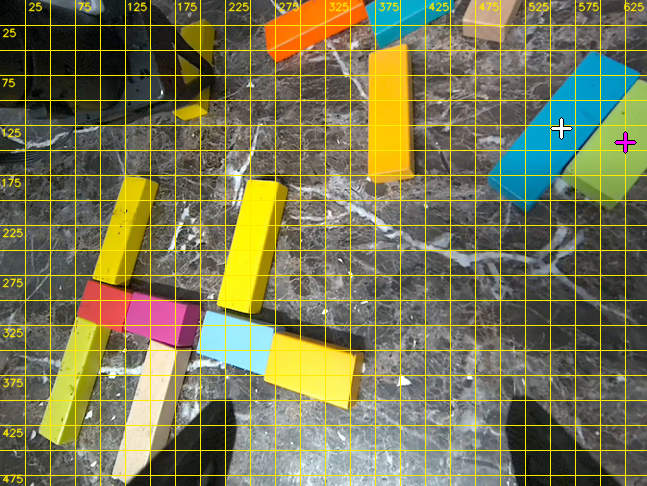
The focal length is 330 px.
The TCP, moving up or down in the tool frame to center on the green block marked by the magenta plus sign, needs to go 4.4 cm up.
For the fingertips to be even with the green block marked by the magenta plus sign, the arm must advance 11.6 cm.
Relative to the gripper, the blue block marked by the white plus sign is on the right.
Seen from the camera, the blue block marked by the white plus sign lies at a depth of 19.1 cm.
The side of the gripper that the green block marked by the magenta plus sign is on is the right.
